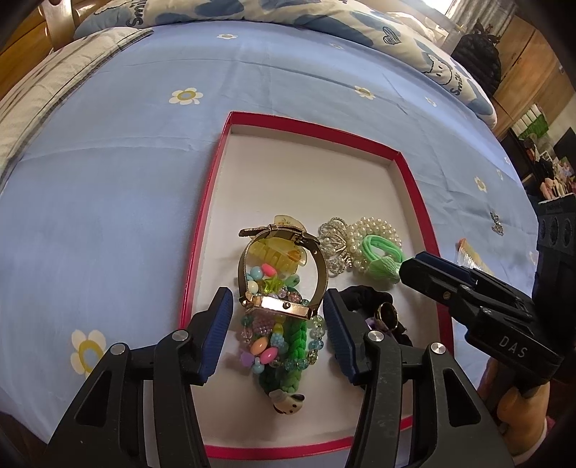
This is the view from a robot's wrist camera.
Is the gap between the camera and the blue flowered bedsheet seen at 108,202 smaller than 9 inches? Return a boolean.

True

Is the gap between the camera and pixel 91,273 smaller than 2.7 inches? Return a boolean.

False

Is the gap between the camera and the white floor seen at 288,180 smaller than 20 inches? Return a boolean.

True

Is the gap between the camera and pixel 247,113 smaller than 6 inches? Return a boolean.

False

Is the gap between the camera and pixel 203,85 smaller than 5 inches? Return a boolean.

False

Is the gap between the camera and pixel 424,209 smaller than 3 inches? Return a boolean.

False

